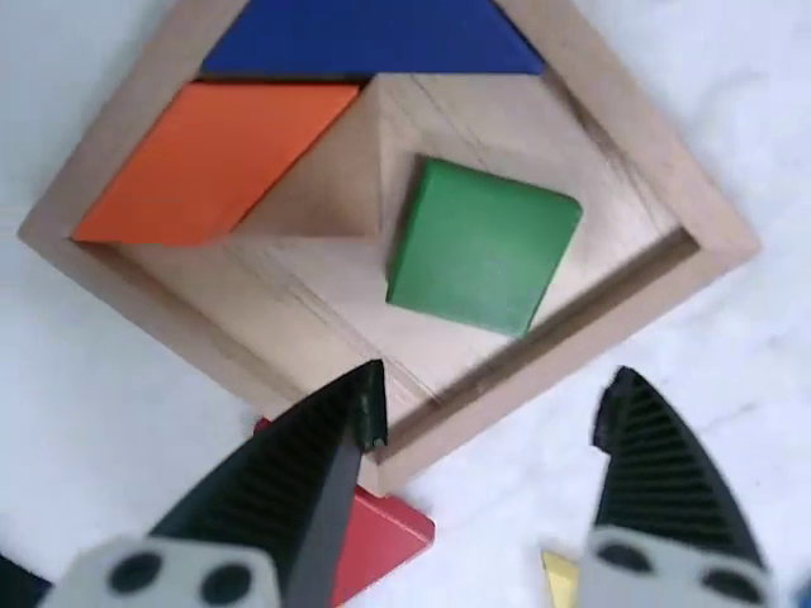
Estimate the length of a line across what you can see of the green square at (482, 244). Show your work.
Physical span ~ 3.5 cm
Endpoints: (461, 322), (501, 178)
Span in pixels = sqrt((501 - 461)**2 + (322 - 178)**2) = 149 px
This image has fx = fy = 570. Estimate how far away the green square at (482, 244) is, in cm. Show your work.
Distance from the camera = focal length * physical span / span in pixels = 570 * 3.5 / 149 = 13.4 cm
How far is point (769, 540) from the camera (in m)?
0.18
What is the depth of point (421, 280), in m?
0.13
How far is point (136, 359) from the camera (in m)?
0.16
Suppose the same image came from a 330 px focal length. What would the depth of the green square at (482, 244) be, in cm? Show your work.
Distance from the camera = focal length * physical span / span in pixels = 330 * 3.5 / 149 = 7.8 cm
